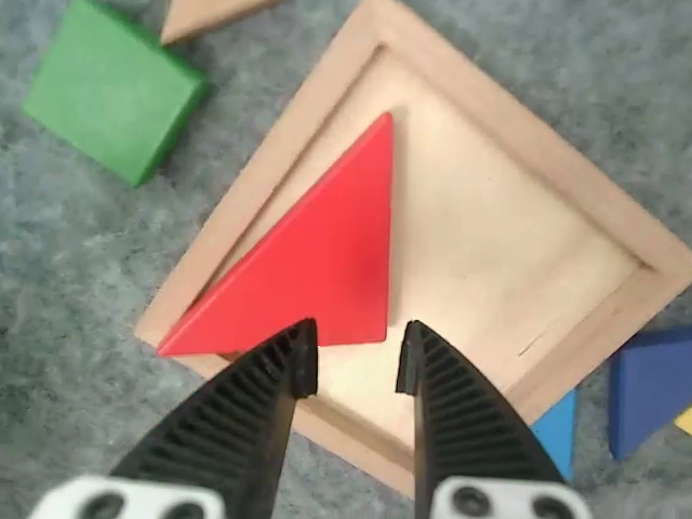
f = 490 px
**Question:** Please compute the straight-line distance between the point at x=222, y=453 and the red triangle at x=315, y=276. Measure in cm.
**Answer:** 7.4 cm.

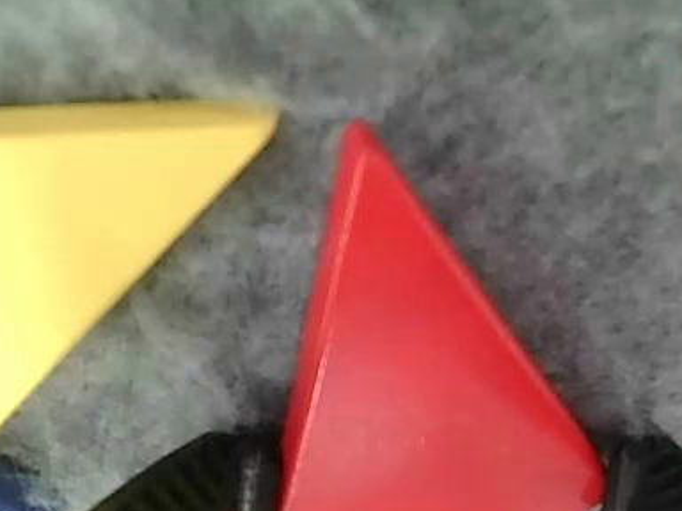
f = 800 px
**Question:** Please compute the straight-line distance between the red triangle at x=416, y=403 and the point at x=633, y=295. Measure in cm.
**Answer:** 3.3 cm.

